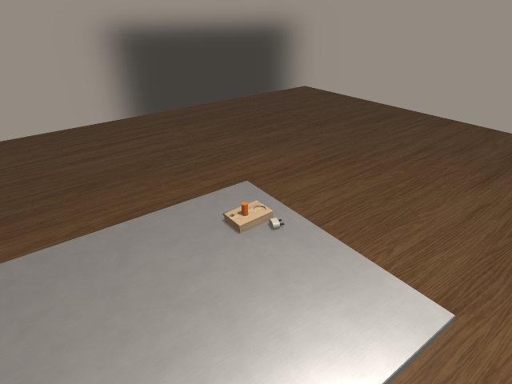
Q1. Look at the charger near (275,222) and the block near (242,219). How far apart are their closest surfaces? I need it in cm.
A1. Around 1.6cm.

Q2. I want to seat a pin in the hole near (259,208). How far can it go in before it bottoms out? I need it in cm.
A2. Around 0.6cm.

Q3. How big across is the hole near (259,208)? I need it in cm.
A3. Around 4.2cm.

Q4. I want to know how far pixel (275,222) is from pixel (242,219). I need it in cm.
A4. Around 10.6cm.

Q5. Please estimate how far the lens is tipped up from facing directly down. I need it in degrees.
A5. Around 61 degrees.

